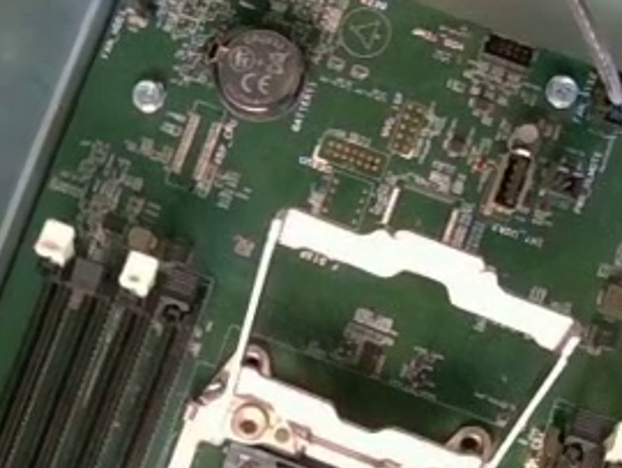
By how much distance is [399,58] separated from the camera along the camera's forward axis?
8.77 inches

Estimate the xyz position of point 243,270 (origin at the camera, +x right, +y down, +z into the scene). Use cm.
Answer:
(-1.6, 0.9, 22.2)

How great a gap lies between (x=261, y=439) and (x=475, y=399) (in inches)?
2.03

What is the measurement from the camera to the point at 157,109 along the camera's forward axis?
225mm

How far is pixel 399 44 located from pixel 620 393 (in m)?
0.100

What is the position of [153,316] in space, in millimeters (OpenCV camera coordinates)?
(-37, 20, 218)

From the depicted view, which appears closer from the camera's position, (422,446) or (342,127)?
(422,446)

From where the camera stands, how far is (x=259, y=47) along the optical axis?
219 millimetres

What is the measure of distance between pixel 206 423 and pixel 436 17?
113 mm

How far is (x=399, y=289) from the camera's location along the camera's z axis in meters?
0.219

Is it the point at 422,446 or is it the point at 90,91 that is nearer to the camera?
the point at 422,446

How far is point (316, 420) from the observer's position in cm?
20.8

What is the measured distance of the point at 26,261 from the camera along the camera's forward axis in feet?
0.734

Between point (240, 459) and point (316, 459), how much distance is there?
0.059 ft

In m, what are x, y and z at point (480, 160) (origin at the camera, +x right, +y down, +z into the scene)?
(0.041, -0.018, 0.220)

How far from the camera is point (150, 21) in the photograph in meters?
0.227

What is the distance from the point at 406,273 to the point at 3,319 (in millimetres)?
98

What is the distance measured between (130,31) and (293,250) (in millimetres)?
68

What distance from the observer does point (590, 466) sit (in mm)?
206

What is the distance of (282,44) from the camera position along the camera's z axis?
218 millimetres
